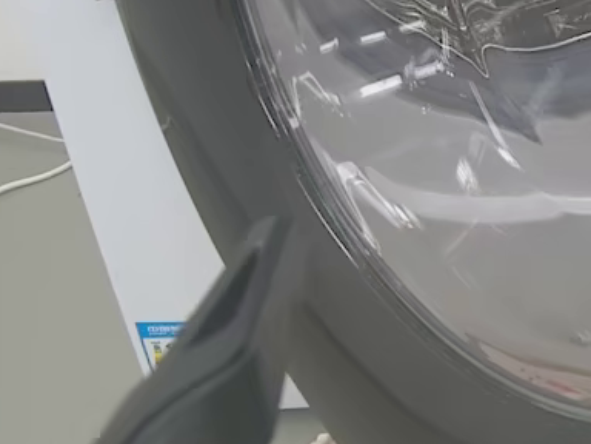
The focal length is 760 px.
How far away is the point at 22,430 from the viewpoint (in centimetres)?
76.2

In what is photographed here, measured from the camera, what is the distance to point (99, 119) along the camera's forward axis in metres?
0.517

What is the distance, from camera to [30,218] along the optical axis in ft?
3.374

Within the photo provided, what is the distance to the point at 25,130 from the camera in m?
1.193

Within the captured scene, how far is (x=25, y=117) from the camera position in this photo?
4.010 ft
